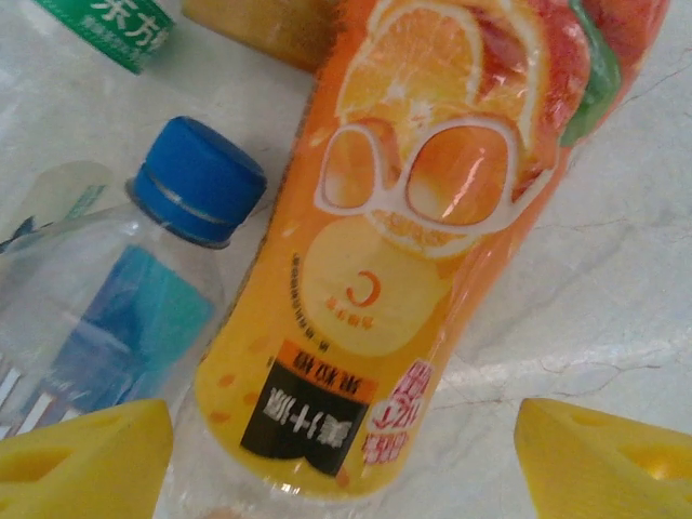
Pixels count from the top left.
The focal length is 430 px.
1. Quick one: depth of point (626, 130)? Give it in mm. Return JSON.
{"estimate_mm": 124}
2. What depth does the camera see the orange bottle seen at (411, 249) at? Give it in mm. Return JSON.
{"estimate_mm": 79}
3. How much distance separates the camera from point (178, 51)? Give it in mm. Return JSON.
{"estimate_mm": 137}
